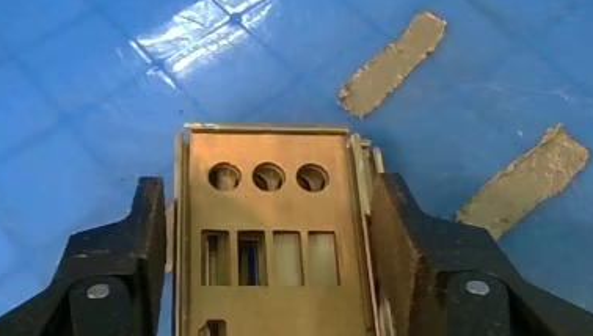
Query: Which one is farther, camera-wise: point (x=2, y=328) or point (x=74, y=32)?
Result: point (x=74, y=32)
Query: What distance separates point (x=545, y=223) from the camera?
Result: ~18.4 cm
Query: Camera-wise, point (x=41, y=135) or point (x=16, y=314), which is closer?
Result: point (x=16, y=314)
